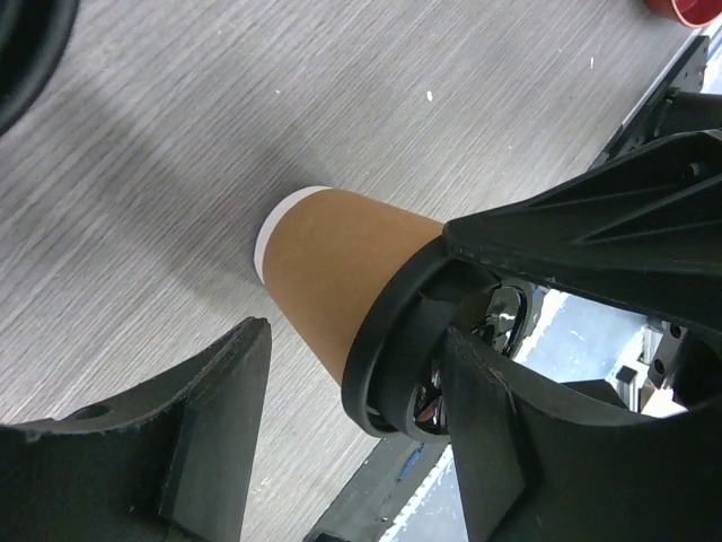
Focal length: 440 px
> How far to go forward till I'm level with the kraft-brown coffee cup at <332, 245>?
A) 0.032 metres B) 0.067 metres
A)
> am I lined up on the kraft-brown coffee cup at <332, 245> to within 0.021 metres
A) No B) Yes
B)
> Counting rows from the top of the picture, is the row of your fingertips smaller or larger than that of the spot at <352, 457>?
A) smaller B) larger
A)
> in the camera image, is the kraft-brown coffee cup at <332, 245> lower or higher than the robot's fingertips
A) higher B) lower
A)
